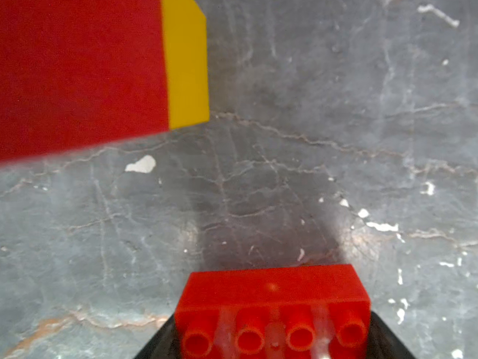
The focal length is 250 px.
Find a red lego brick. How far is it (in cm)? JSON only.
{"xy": [266, 326], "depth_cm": 8.1}
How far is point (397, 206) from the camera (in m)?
0.10
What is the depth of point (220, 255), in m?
0.10
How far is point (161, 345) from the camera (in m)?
0.07
